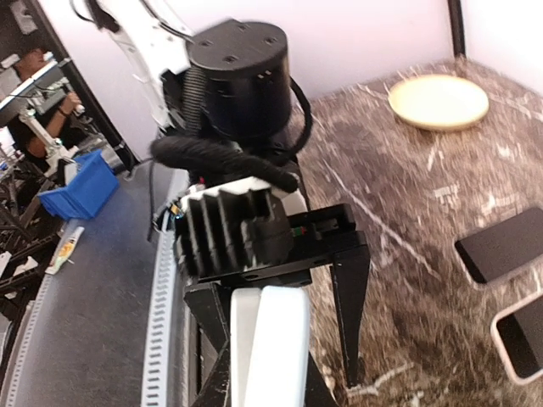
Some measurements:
Q1. Estimate the distance between the camera and the spot at x=261, y=197.
A) 8.8 centimetres
B) 18.4 centimetres
A1. A

Q2. The spot at x=277, y=96 and the spot at x=132, y=25: which of them is farther from the lens?
A) the spot at x=132, y=25
B) the spot at x=277, y=96
A2. A

Q3. How far is the spot at x=484, y=20 to the spot at x=374, y=147?
A) 85.5 centimetres
B) 53.5 centimetres
A3. B

Q4. How far is the spot at x=98, y=98 to the spot at x=357, y=254?
A) 126.6 centimetres
B) 45.1 centimetres
C) 75.6 centimetres
A4. C

Q5. Depth of the spot at x=98, y=98 from the viewer?
A) 15.3 centimetres
B) 132.0 centimetres
C) 64.3 centimetres
D) 31.4 centimetres
A5. C

Q6. how far between the spot at x=277, y=96 and the spot at x=132, y=25
A) 9.8 centimetres
B) 38.1 centimetres
C) 75.1 centimetres
D) 19.3 centimetres
A6. D

